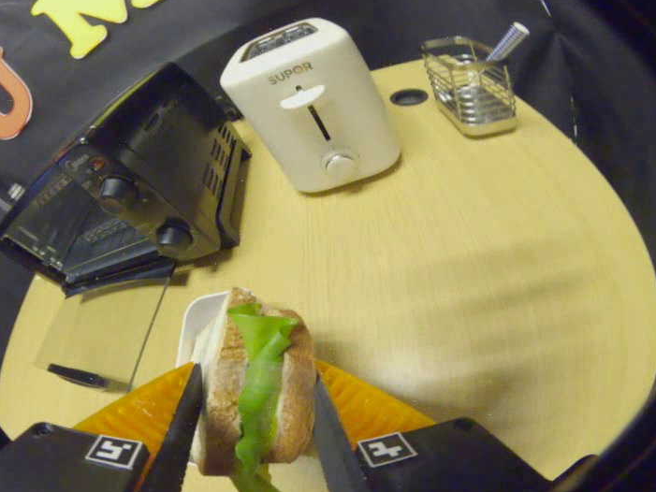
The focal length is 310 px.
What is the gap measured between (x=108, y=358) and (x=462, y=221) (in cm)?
41.8

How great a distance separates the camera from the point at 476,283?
0.203 metres

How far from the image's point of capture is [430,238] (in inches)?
9.45

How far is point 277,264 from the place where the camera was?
27.9 centimetres

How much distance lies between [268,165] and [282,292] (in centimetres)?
22.1

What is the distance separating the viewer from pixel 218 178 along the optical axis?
29.6 cm

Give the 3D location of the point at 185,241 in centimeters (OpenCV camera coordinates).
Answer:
(-12.5, -0.4, 24.3)

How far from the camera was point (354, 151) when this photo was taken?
0.260 meters

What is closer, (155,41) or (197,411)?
(197,411)

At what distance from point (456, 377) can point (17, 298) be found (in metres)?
1.124

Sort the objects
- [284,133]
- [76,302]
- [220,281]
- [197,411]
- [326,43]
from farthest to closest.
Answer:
1. [76,302]
2. [220,281]
3. [284,133]
4. [326,43]
5. [197,411]

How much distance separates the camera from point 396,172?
297 millimetres

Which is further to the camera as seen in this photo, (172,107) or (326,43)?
(172,107)

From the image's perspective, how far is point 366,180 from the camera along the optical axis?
303 millimetres

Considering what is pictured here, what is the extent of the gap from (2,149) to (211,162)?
0.851 m

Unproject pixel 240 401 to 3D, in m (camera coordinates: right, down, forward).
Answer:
(-0.030, 0.070, 0.099)

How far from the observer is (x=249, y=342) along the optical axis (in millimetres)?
114

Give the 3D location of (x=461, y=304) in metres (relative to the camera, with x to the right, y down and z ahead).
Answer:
(0.100, 0.045, 0.198)

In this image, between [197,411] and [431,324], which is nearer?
[197,411]

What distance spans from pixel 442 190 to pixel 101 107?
704mm

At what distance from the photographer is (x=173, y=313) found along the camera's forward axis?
0.284 metres

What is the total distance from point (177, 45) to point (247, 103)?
0.421m

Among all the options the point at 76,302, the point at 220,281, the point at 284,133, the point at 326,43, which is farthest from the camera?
the point at 76,302
